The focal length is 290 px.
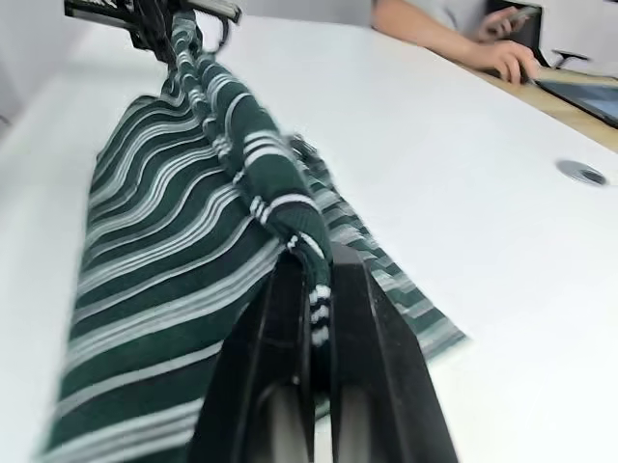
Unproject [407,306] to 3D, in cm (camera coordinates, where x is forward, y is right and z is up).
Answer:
(17.8, 5.9, -3.7)

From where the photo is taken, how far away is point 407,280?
196 mm

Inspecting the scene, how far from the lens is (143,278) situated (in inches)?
6.10

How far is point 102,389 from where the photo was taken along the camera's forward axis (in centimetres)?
12.9

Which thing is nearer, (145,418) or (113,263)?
(145,418)

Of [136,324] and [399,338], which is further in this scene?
[136,324]

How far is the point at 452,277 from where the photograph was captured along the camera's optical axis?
206mm

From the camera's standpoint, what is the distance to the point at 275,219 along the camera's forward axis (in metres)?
0.083

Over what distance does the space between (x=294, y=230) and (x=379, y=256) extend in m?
0.140

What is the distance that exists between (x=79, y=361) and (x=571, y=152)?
0.514m

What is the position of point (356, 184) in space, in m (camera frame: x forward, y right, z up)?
(0.271, 0.043, 0.057)

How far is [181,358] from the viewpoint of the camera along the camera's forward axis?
0.434ft

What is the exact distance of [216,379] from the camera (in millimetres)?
60

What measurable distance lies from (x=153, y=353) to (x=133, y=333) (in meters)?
0.015

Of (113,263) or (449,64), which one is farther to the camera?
(449,64)

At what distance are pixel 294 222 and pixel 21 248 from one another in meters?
0.214

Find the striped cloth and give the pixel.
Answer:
(192, 202)

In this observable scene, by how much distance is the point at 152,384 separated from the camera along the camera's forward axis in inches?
5.10
